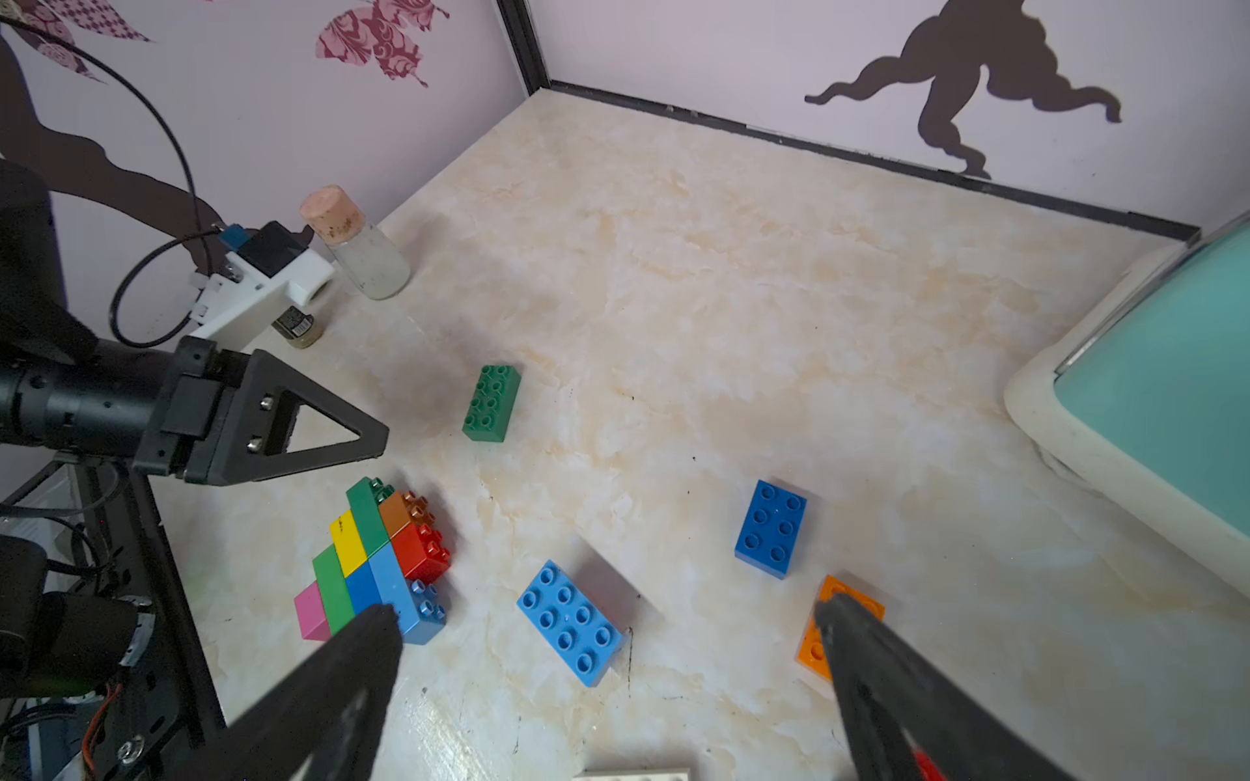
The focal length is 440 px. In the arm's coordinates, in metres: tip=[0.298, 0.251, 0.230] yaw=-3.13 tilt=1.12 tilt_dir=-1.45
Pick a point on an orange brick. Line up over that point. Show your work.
Orange brick: at (809, 657)
Spot straight below the gripper: (692, 696)
Gap right in the image ≈ 0.070 m
Gap up in the image ≈ 0.017 m
Image right, in the arm's axes = (cos(yaw), sin(yaw)) = (cos(-3.13), sin(-3.13)) = (-1.000, -0.012)
Image up, in the arm's axes = (-sin(yaw), cos(yaw)) = (0.012, -1.000)
Move = gap right × image right + gap up × image up = 0.070 × (-1.000, -0.012) + 0.017 × (0.012, -1.000) = (-0.070, -0.018) m
New position = tip + move = (0.298, 0.251) + (-0.070, -0.018) = (0.228, 0.233) m
Length of the move = √((-0.070)² + (-0.018)²) = 0.072 m
Already lined up (within 0.02 m)? 0.072 ≥ 0.02, so no
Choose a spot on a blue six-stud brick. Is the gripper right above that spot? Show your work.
Blue six-stud brick: at (775, 513)
Spot straight below the gripper: (692, 696)
Gap right in the image ≈ 0.066 m
Gap up in the image ≈ 0.094 m
Image right, in the arm's axes = (cos(yaw), sin(yaw)) = (cos(-3.13), sin(-3.13)) = (-1.000, -0.012)
Image up, in the arm's axes = (-sin(yaw), cos(yaw)) = (0.012, -1.000)
Move = gap right × image right + gap up × image up = 0.066 × (-1.000, -0.012) + 0.094 × (0.012, -1.000) = (-0.065, -0.095) m
New position = tip + move = (0.298, 0.251) + (-0.065, -0.095) = (0.233, 0.156) m
Length of the move = √((-0.065)² + (-0.095)²) = 0.115 m
Lined up (within 0.02 m)? 0.115 ≥ 0.02, so no
